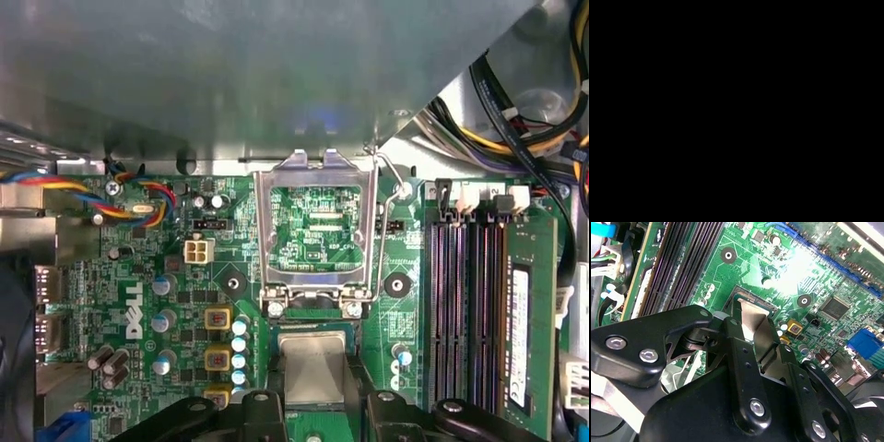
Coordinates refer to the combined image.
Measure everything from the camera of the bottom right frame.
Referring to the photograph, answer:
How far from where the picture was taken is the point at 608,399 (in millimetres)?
65

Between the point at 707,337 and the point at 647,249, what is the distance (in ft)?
0.207

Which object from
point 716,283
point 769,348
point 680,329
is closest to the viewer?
point 680,329

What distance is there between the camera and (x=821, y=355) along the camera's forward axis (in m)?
0.183

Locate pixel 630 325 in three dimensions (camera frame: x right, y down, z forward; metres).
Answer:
(-0.044, -0.002, 0.075)

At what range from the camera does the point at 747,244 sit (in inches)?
5.32

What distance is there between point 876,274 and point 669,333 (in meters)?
0.113

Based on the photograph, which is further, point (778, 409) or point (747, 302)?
point (747, 302)

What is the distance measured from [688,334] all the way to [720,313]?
0.034 m

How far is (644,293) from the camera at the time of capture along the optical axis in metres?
0.141

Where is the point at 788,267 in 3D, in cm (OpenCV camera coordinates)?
(4.1, -5.0, 14.4)

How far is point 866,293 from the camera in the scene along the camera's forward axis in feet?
0.512

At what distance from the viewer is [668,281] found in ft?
0.475

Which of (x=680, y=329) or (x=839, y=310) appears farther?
(x=839, y=310)

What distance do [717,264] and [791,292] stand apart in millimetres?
65

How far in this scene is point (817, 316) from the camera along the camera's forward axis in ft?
0.545

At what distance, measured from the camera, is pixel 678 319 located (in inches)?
3.66

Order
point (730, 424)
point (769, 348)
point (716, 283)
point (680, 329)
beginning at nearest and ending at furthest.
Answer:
point (730, 424) < point (680, 329) < point (769, 348) < point (716, 283)

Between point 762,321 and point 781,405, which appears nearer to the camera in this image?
point 781,405

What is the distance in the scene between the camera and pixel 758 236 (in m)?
0.132

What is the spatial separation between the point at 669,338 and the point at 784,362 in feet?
0.218

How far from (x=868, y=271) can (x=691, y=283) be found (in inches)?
4.71

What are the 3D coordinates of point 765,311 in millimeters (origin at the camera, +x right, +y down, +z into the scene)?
(25, -17, 157)
